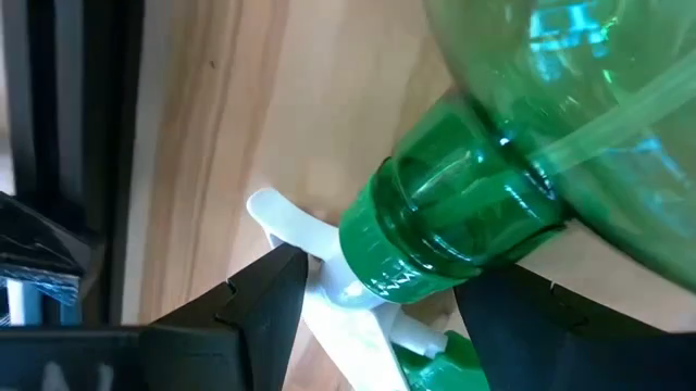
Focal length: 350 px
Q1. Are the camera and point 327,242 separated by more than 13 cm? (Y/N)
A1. N.

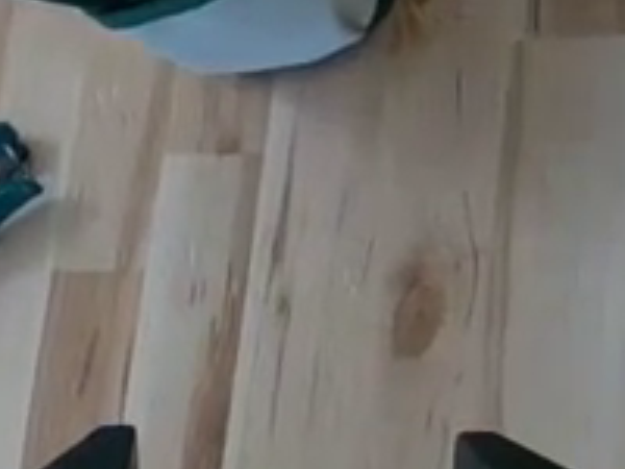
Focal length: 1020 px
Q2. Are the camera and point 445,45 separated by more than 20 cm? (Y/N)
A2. Y.

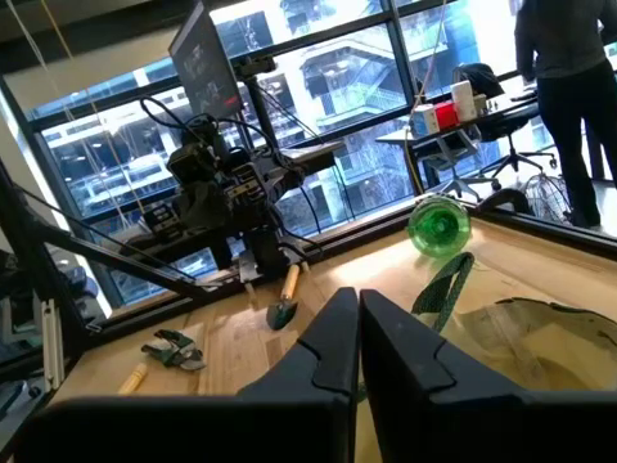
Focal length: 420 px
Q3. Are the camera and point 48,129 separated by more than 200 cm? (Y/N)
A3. Y.

